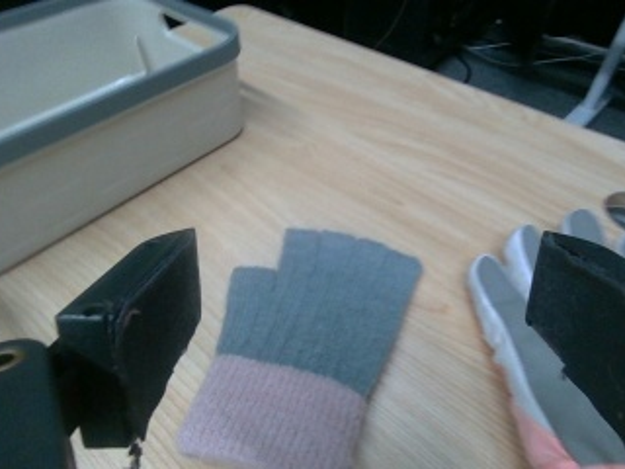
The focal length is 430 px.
Which of the bin at column 55, row 126 or the surface at column 170, row 217 is the shorter distance from the camera?
(1) the surface at column 170, row 217 (2) the bin at column 55, row 126
2
Which of the surface at column 504, row 323 or the surface at column 622, row 190 is the shorter distance from the camera?
(1) the surface at column 504, row 323 (2) the surface at column 622, row 190
1
Which of the surface at column 467, row 399 or the surface at column 415, row 282 is the shorter distance from the camera?
(1) the surface at column 415, row 282 (2) the surface at column 467, row 399
2
Which of the surface at column 8, row 169 or the surface at column 624, row 391 is the shorter distance from the camera?
(1) the surface at column 8, row 169 (2) the surface at column 624, row 391
2
The surface at column 622, row 190 to the bin at column 55, row 126, how far?
(1) 40.1 centimeters (2) 26.4 centimeters
1
Tell me how far it is between the surface at column 504, row 323 and the surface at column 415, row 282.
(1) 6.1 centimeters (2) 3.7 centimeters
1
